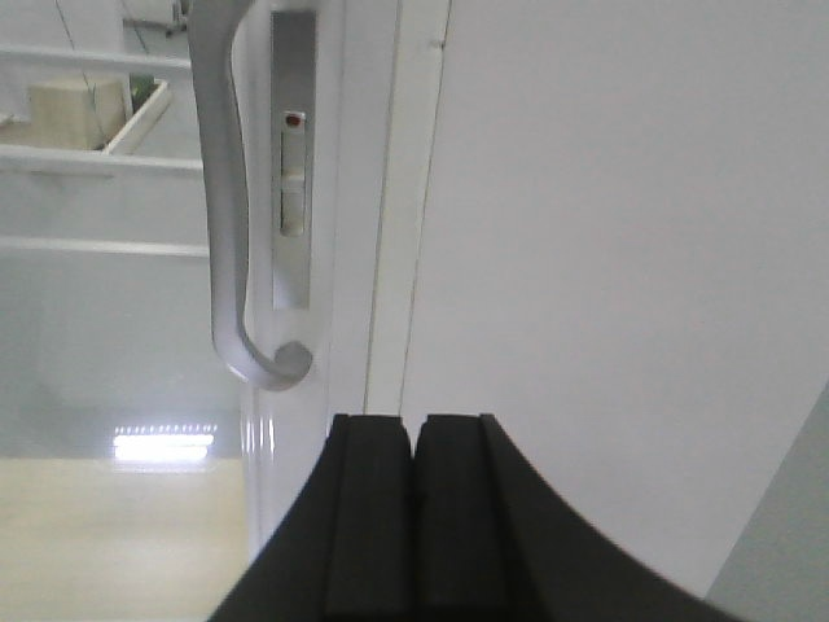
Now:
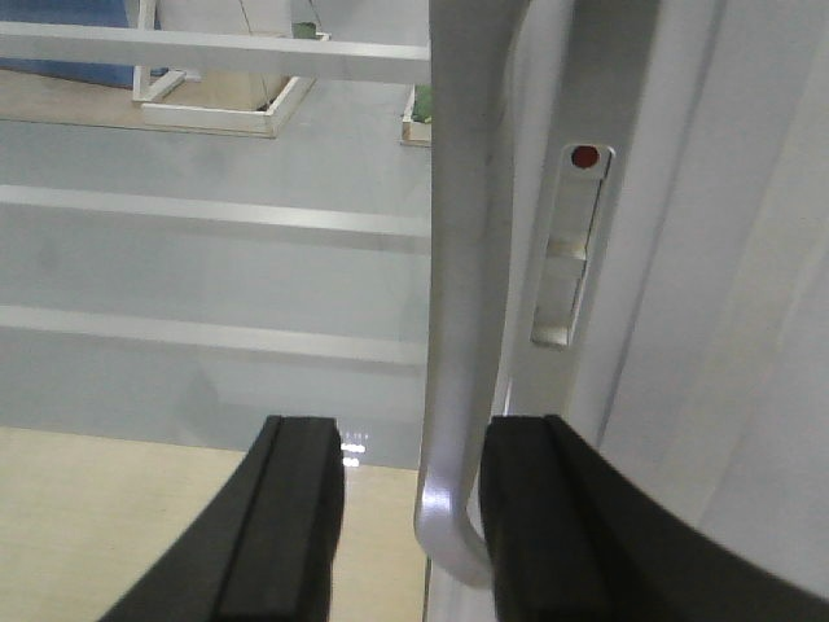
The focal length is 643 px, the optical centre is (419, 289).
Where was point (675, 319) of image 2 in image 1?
[360, 217]
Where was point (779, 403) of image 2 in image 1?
[432, 272]
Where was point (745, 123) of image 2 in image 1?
[370, 100]
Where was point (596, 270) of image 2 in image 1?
[310, 184]
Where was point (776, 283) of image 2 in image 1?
[410, 193]
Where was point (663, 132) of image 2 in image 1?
[331, 104]
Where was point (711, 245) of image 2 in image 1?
[370, 170]
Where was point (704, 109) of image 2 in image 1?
[348, 92]
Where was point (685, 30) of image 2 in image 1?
[330, 50]
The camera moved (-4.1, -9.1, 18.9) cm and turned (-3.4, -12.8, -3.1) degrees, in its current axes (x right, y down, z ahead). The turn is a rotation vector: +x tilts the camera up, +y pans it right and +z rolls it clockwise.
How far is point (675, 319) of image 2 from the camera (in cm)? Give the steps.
Same point in image 1: (360, 217)
Lens distortion: small
Corrected for the turn = (360, 217) rotated by (3.4, 12.8, 3.1) degrees = (510, 178)
Shift in x = 510 - 675 = -165 px
Pixels from centre = 510 - 419 = 91 px
Depth = (focal length * move right - pixels from centre * move ahead) / shift = (643 * (-4.1) - 91 * 18.9) / (-165) = (-2636.3 - 1719.9) / (-165) = -4356.2 / (-165) = 26.4 cm
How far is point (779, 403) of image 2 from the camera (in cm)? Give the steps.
Same point in image 1: (432, 272)
Lens distortion: small
Corrected for the turn = (432, 272) rotated by (3.4, 12.8, 3.1) degrees = (581, 237)
Shift in x = 581 - 779 = -198 px
Pixels from centre = 581 - 419 = 162 px
Depth = (focal length * move right - pixels from centre * move ahead) / shift = (643 * (-4.1) - 162 * 18.9) / (-198) = (-2636.3 - 3061.8) / (-198) = -5698.1 / (-198) = 28.8 cm
